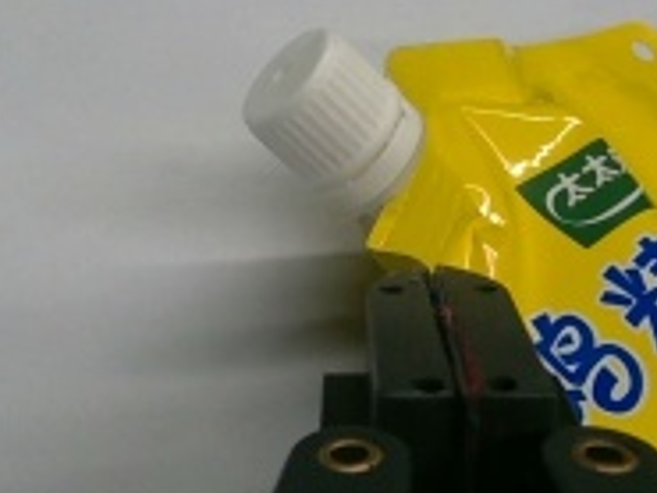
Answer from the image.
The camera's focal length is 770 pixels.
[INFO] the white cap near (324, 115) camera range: 97 millimeters
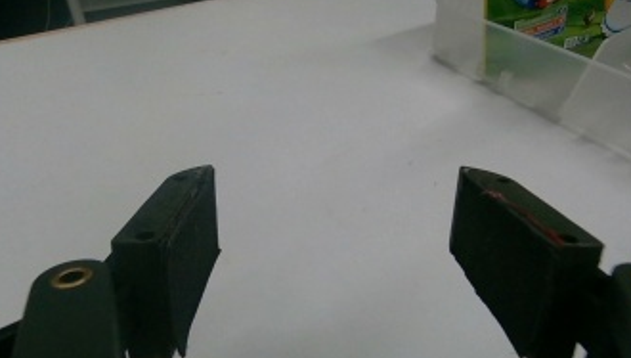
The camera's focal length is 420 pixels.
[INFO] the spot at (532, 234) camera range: 75 millimeters
